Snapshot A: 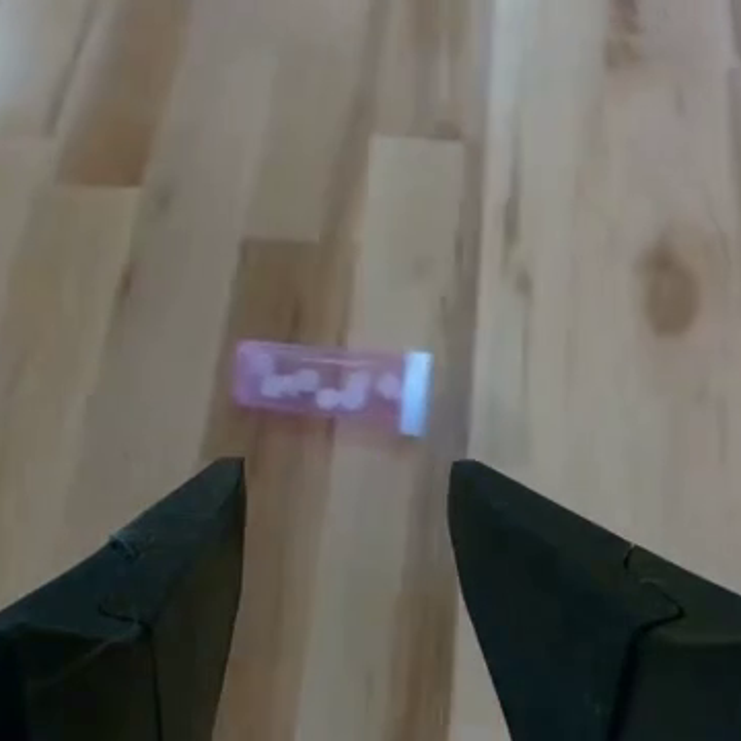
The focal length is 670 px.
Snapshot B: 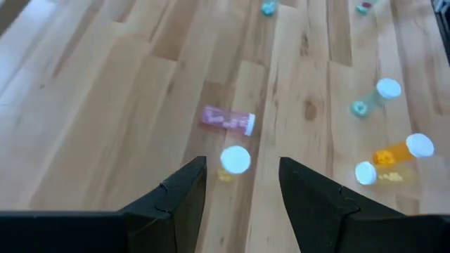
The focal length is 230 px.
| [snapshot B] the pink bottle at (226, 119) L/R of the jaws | left |
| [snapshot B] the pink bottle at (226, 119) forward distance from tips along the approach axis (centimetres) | 18.0 |
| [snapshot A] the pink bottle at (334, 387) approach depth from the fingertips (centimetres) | 11.4 |
